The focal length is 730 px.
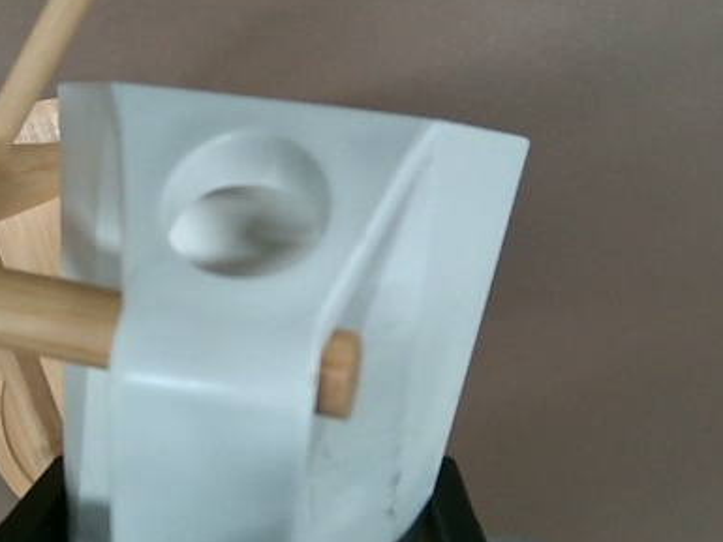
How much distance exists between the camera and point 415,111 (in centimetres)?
36.5

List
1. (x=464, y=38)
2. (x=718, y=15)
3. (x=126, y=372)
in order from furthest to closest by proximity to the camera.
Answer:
(x=718, y=15) → (x=464, y=38) → (x=126, y=372)

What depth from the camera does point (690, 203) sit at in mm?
406

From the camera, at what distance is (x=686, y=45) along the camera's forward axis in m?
0.390

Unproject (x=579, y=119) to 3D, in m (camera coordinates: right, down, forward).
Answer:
(0.112, -0.079, 0.384)

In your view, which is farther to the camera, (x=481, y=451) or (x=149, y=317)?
(x=481, y=451)

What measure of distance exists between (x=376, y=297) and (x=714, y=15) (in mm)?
363

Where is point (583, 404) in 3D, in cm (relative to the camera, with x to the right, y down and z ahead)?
(12.0, 7.3, 41.4)

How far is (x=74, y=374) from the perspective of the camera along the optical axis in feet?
0.390

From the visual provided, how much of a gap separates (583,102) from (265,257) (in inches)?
12.70

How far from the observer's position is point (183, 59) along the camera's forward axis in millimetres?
336

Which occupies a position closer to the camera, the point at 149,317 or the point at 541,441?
the point at 149,317

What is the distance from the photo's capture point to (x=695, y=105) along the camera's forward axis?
39.7 centimetres

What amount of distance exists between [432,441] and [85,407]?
6.0 centimetres

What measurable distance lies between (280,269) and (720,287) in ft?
1.263

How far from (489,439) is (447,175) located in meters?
0.319

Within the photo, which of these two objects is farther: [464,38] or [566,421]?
[566,421]

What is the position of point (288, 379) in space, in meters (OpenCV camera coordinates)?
(-0.009, 0.012, 0.084)

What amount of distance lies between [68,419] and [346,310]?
5.5 centimetres

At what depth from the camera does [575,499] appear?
0.423 m

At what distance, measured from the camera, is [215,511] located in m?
0.094

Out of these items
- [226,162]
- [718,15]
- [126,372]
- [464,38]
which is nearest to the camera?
[126,372]

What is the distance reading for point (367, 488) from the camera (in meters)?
0.124
